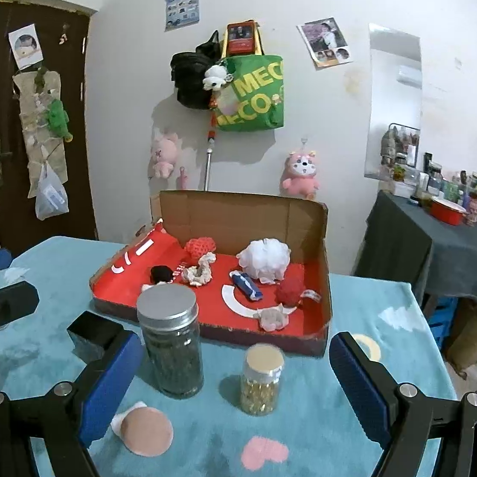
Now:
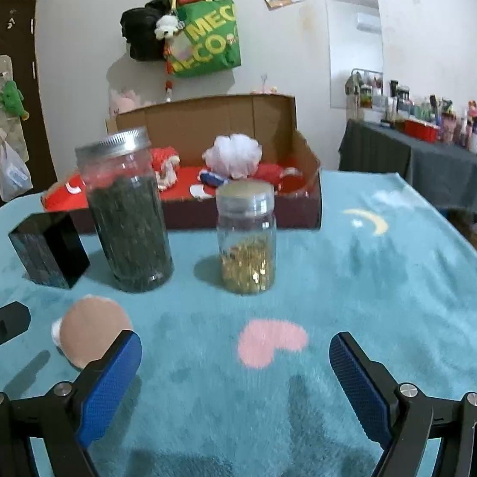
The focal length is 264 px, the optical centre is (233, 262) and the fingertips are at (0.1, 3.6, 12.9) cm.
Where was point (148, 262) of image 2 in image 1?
[187, 384]
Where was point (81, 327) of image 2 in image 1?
[138, 428]
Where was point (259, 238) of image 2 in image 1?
[270, 384]
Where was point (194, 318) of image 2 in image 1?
[215, 429]
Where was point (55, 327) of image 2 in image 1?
[116, 421]
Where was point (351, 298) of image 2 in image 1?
[327, 428]
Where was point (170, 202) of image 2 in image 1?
[205, 325]
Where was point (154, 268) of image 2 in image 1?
[191, 387]
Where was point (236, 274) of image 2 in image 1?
[250, 403]
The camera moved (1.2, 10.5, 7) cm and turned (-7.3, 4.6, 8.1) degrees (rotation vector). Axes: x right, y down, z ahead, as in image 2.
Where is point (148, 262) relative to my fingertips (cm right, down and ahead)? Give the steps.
Same point in image 1: (187, 384)
Lens distortion: too large to triangulate
Depth ≈ 20.0 cm
Right of the camera ≈ -6.7 cm
Down from the camera ≈ -0.1 cm
Offset = (right, down, depth) − fingertips = (-6.7, -0.1, 20.0) − (0.1, 3.6, 12.9) = (-6.8, -3.7, 7.1) cm
Would the fingertips close on that exact spot? no
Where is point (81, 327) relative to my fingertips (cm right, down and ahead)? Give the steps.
Same point in image 1: (138, 428)
Lens distortion: too large to triangulate
Depth ≈ 14.9 cm
Right of the camera ≈ -10.0 cm
Down from the camera ≈ 4.2 cm
Offset = (right, down, depth) − fingertips = (-10.0, 4.2, 14.9) − (0.1, 3.6, 12.9) = (-10.1, 0.6, 2.0) cm
Would the fingertips close on that exact spot? no
